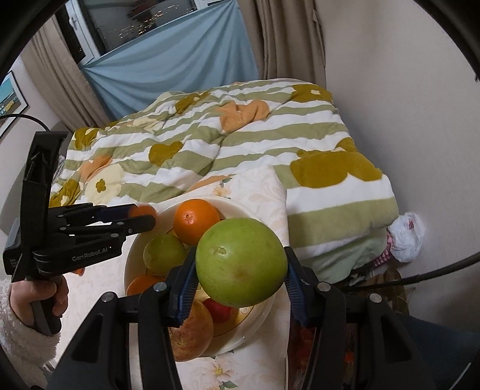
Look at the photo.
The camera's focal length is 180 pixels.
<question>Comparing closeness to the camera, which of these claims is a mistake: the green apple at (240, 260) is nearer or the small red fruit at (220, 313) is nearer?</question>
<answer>The small red fruit is nearer</answer>
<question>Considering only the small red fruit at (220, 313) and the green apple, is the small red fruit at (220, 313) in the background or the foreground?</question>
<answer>The background</answer>
